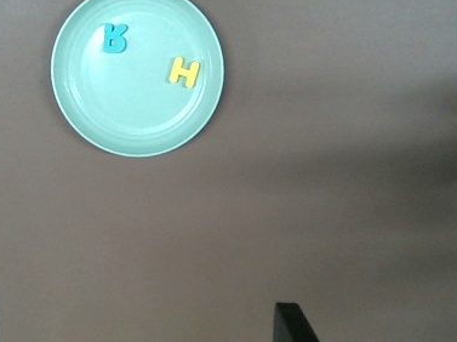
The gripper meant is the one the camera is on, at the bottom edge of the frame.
The mint green plate at pixel x=137, y=124 sits 42.5 cm from the gripper's fingertips.
